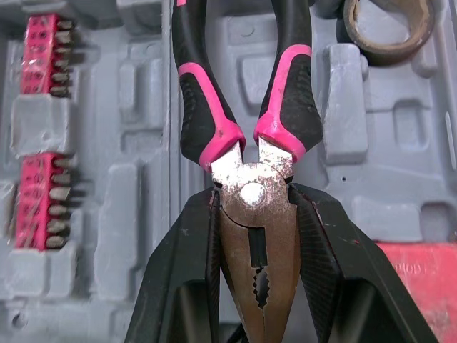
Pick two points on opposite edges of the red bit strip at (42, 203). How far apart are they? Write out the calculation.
True size ≈ 4.6 cm
Opposite edges: (38, 248), (47, 153)
Apparent size = √((47 − 38)² + (248 − 153)²) = 95 px
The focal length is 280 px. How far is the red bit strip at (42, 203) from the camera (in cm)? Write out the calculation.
Depth = focal length × true size ÷ apparent size = 280 × 4.6 ÷ 95 = 13.6 cm
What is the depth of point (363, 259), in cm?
6.1
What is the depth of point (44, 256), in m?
0.130
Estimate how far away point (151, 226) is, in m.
0.127
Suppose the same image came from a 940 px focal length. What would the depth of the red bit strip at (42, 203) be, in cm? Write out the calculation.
Depth = focal length × true size ÷ apparent size = 940 × 4.6 ÷ 95 = 45.5 cm
